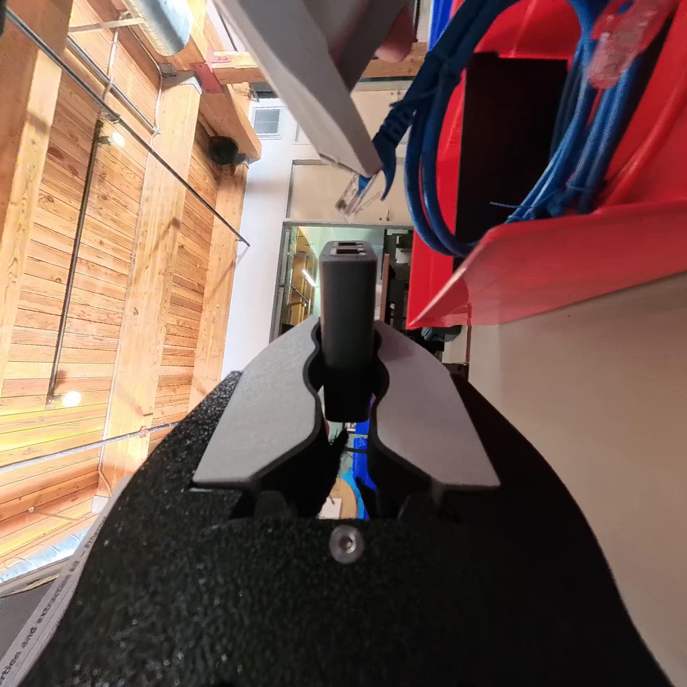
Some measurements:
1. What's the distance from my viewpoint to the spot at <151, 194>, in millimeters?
3016
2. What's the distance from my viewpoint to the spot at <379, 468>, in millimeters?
72
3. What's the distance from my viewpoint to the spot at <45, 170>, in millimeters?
2169
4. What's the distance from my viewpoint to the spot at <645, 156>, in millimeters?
118
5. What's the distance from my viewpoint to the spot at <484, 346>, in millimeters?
375
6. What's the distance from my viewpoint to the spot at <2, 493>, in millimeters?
2066
